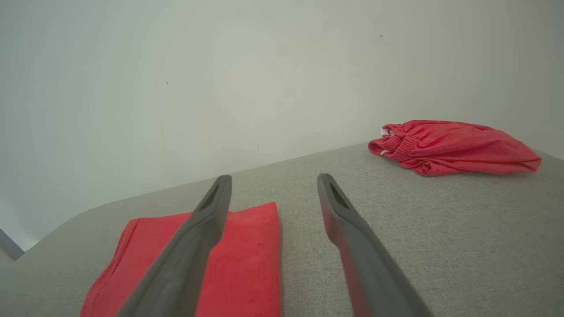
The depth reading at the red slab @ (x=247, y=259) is 8.8 inches.
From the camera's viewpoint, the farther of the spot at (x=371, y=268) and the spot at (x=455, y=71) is the spot at (x=455, y=71).
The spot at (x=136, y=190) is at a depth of 30.4 inches.
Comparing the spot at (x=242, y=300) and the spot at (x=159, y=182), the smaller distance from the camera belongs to the spot at (x=242, y=300).
